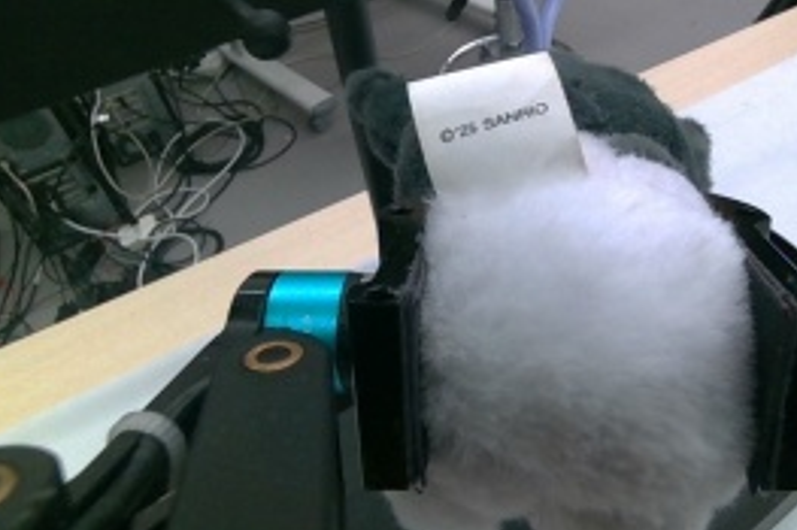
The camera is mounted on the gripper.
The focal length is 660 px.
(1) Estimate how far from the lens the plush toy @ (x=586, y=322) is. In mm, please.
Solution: 76 mm
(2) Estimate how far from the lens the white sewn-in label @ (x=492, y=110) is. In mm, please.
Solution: 87 mm
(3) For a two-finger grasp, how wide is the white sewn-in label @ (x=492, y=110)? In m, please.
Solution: 0.020 m
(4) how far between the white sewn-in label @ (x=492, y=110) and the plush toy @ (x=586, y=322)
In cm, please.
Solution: 3.1 cm
